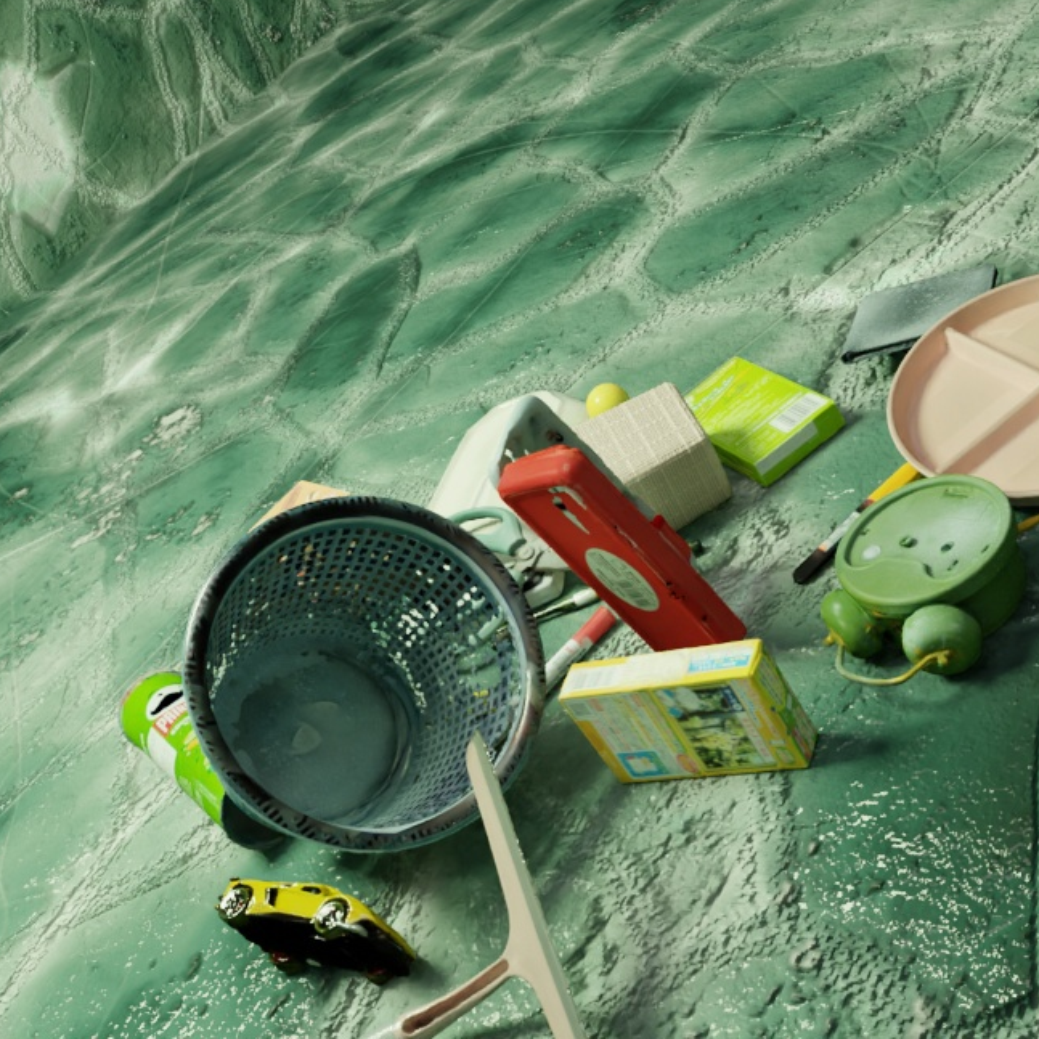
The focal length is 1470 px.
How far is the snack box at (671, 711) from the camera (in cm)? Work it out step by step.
Opposite edges: (571, 719), (797, 698)
Real size across the line of sight ≈ 14.0 cm
Size in pixels = √((797 − 571)² + (719 − 698)²) = 227 px
Distance = focal length × real size ÷ size in pixels = 1470 × 14.0 ÷ 227 = 90.7 cm
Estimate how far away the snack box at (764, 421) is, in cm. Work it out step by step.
Opposite edges: (724, 363), (803, 459)
Real size across the line of sight ≈ 10.2 cm
Size in pixels = √((803 − 724)² + (459 − 363)²) = 124 px
Distance = focal length × real size ÷ size in pixels = 1470 × 10.2 ÷ 124 = 120.9 cm
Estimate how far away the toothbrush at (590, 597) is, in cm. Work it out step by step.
Opposite edges: (484, 638), (703, 547)
Real size across the line of sight ≈ 18.2 cm
Size in pixels = √((703 − 484)² + (638 − 547)²) = 237 px
Distance = focal length × real size ÷ size in pixels = 1470 × 18.2 ÷ 237 = 112.9 cm
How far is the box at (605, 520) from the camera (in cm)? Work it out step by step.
Opposite edges: (509, 430), (718, 643)
Real size across the line of sight ≈ 20.2 cm
Size in pixels = √((718 − 509)² + (643 − 430)²) = 298 px
Distance = focal length × real size ÷ size in pixels = 1470 × 20.2 ÷ 298 = 99.6 cm
